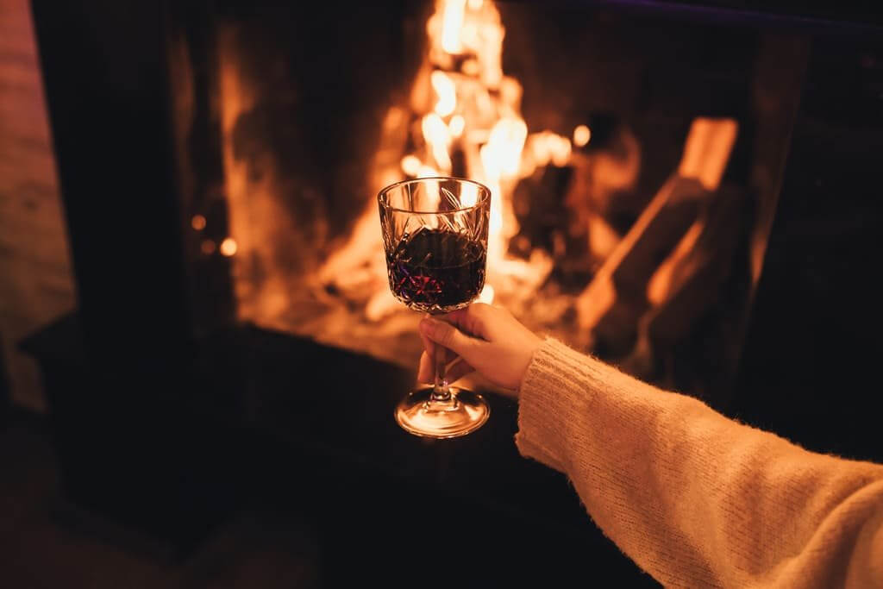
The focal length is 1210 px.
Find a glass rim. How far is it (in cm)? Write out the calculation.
Position in the image: (416, 180)
Edge pixels: (377, 196), (490, 193)
Span in the image = √((490 − 377)² + (196 − 193)²) = 113 px
True span ≈ 8.4 cm
Distance from the camera = focal length × true span / span in the image = 1210 × 8.4 / 113 = 89.9 cm
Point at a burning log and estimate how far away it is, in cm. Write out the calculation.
Position in the image: (652, 241)
Edge pixels: (590, 344), (726, 120)
Span in the image = √((726 − 590)² + (344 − 120)²) = 262 px
True span ≈ 28.2 cm
Distance from the camera = focal length × true span / span in the image = 1210 × 28.2 / 262 = 130.2 cm
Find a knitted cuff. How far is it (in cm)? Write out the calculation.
Position in the image: (554, 402)
Edge pixels: (541, 462), (566, 347)
Span in the image = √((566 − 541)² + (462 − 347)²) = 118 px
True span ≈ 8.4 cm
Distance from the camera = focal length × true span / span in the image = 1210 × 8.4 / 118 = 86.1 cm
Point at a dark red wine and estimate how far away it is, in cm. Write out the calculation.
Position in the image: (436, 270)
Edge pixels: (389, 272), (484, 267)
Span in the image = √((484 − 389)² + (272 − 267)²) = 95 px
True span ≈ 7.0 cm
Distance from the camera = focal length × true span / span in the image = 1210 × 7.0 / 95 = 89.2 cm
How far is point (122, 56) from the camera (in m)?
1.168
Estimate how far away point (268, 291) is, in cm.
141.8
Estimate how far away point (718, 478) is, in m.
0.804
